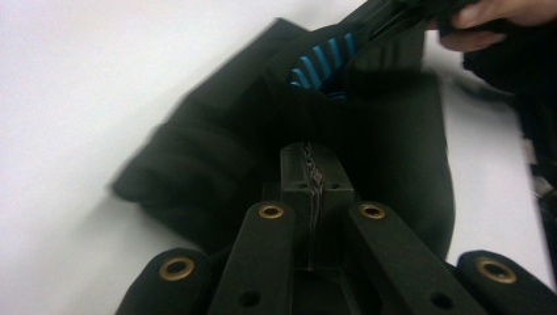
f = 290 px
**Would pixel 356,225 be farther from the viewpoint than pixel 0,192? Return a boolean.**
False

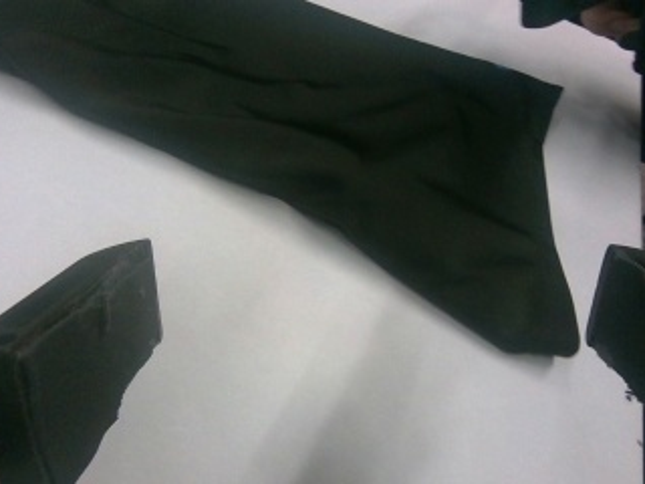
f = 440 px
**Would pixel 83,285 be farther from the viewpoint than pixel 162,59? Return a boolean.**
False

